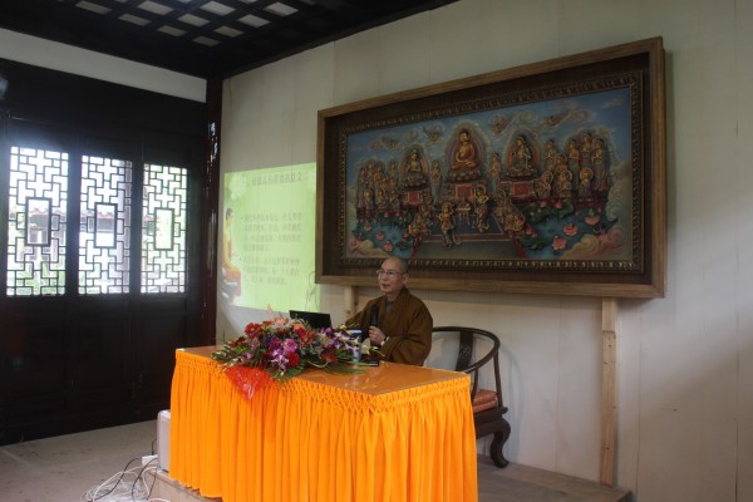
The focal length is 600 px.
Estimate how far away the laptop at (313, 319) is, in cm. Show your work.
Edges: (290, 317), (331, 321)
True span: about 22.4 cm
Apparent span = sqrt((331 - 290)^2 + (321 - 317)^2) = 41 px
Depth = focal length * true span / apparent span = 600 * 22.4 / 41 = 327.8 cm
